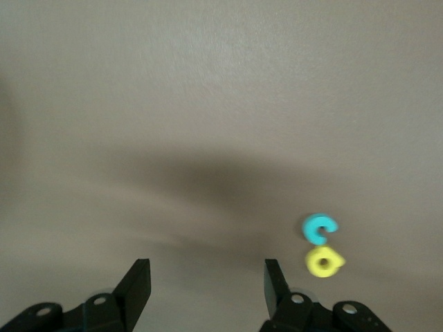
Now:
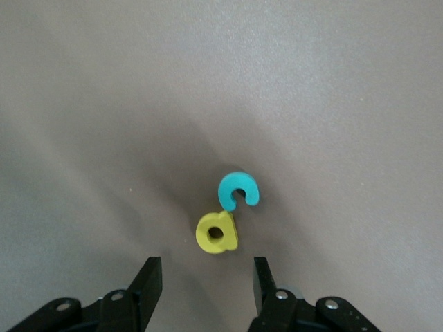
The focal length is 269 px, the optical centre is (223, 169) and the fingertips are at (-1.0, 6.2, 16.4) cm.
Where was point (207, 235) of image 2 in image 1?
[317, 266]
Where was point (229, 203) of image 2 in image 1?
[317, 238]
